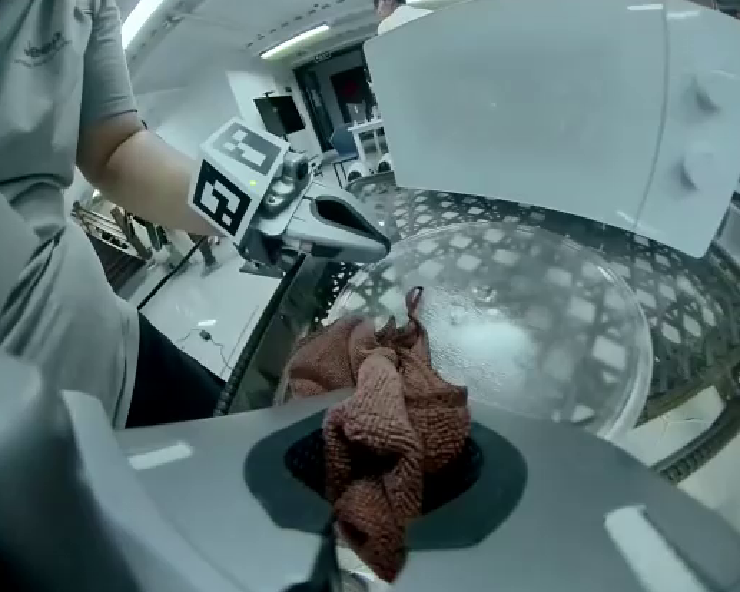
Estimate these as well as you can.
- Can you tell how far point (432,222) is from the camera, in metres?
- 0.305 metres.
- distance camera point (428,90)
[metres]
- 0.200 metres.
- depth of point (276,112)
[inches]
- 112.0 inches.
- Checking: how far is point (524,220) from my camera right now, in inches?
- 9.5 inches.
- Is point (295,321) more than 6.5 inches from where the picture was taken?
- Yes.
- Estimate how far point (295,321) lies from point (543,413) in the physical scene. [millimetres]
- 242 millimetres.
